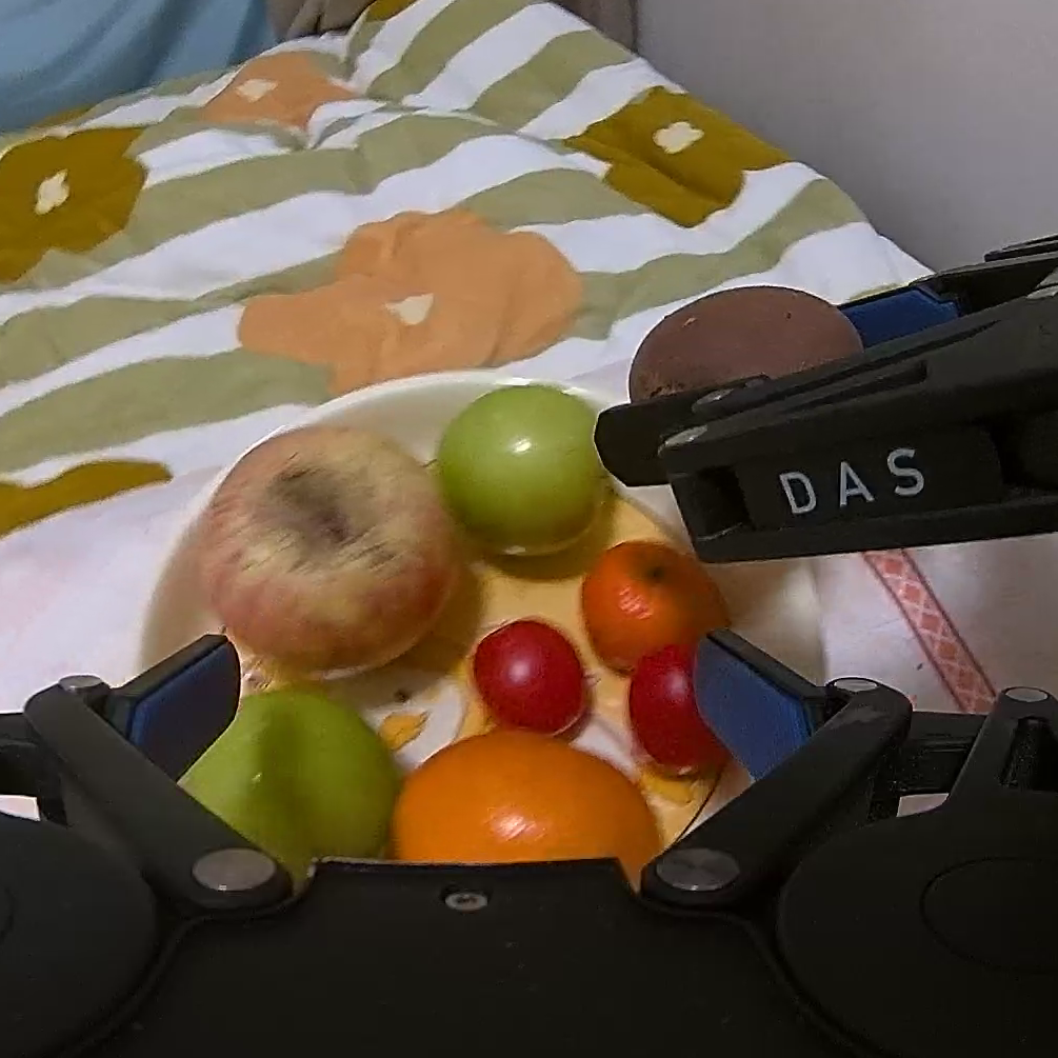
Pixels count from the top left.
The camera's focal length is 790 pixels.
Which sits in front relative to the camera, the apple at x=323, y=550 or the green fruit at x=300, y=777?
The green fruit.

Jaw opening for the apple at x=323, y=550 in inches?
About 2.7in.

what depth is the red tomato at x=529, y=673 at
Give it in inches.
That's 8.1in.

